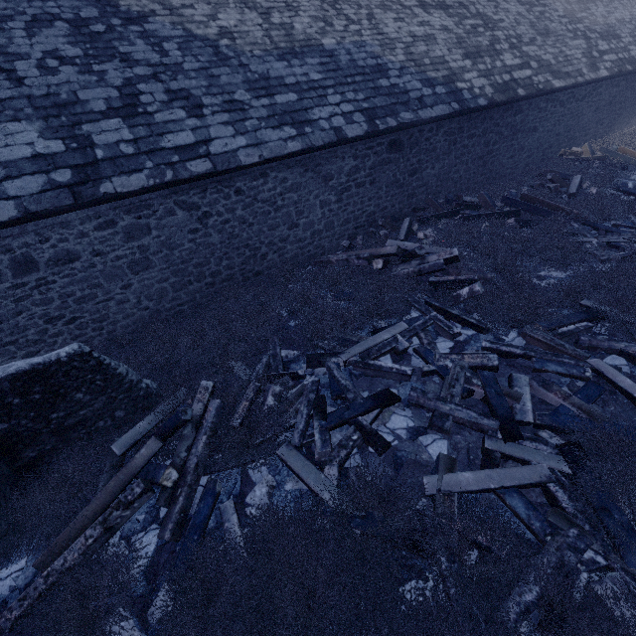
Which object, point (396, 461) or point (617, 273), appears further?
point (617, 273)

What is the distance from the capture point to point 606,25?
13.9 meters

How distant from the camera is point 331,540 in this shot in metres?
3.06

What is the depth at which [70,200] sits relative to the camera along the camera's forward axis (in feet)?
16.5

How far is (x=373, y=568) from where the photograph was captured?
2850 millimetres

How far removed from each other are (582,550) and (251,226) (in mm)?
7053

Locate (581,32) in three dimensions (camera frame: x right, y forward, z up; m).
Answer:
(10.74, 12.95, 11.63)

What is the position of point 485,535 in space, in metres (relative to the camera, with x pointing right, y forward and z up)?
(1.62, 3.07, -2.10)

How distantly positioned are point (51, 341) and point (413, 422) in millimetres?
6481

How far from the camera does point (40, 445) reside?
4078 mm

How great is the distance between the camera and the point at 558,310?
5449 mm

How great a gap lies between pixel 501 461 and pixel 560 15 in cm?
1846

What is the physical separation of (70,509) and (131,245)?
4238 mm

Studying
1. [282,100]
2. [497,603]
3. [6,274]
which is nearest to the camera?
[497,603]

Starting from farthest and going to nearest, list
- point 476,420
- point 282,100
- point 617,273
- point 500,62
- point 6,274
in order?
1. point 500,62
2. point 282,100
3. point 617,273
4. point 6,274
5. point 476,420

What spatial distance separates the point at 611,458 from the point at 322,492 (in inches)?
123

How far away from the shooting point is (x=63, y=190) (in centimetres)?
504

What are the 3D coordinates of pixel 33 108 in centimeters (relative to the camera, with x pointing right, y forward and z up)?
(-474, 529, 348)

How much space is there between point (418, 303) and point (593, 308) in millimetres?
2834

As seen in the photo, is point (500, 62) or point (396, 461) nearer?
point (396, 461)

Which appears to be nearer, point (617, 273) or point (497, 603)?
point (497, 603)

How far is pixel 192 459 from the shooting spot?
397 centimetres

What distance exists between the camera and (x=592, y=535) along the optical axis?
9.73ft
